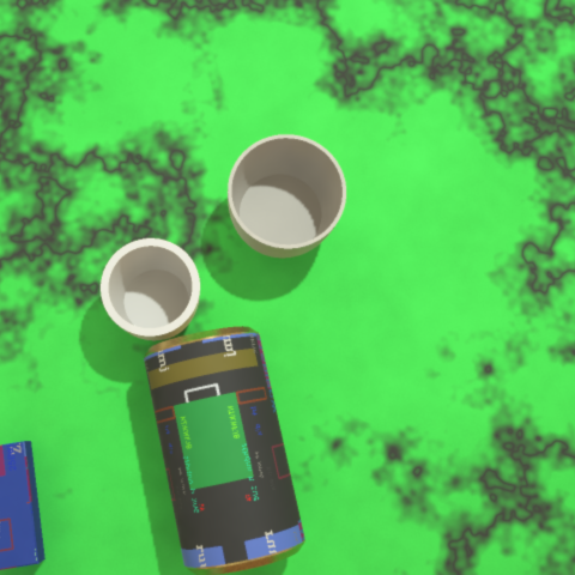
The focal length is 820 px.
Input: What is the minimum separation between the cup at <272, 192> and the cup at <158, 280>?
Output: roughly 3 cm
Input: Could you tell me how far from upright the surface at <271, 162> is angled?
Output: roughly 10°
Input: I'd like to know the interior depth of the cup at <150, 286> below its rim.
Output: roughly 5 cm
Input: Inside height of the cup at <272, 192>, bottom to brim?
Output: roughly 5 cm
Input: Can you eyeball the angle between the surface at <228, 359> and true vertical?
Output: roughly 69°
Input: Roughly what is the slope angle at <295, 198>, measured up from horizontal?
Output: roughly 0°
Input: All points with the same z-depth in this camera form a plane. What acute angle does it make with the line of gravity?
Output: roughly 78°
